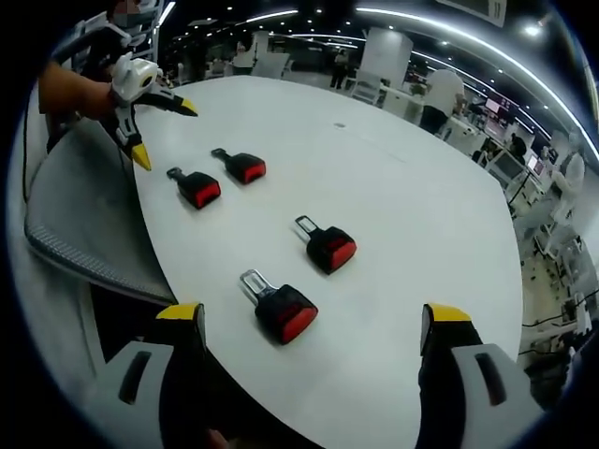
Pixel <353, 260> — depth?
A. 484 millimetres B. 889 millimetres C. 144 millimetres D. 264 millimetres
D. 264 millimetres
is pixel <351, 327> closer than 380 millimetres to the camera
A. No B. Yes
B. Yes
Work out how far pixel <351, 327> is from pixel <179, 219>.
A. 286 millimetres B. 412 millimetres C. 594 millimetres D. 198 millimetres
A. 286 millimetres
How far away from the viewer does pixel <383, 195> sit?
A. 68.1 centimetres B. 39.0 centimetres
B. 39.0 centimetres
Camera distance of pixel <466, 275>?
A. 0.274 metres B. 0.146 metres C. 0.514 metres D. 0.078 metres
A. 0.274 metres
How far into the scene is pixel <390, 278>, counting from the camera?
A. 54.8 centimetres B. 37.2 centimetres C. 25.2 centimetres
C. 25.2 centimetres
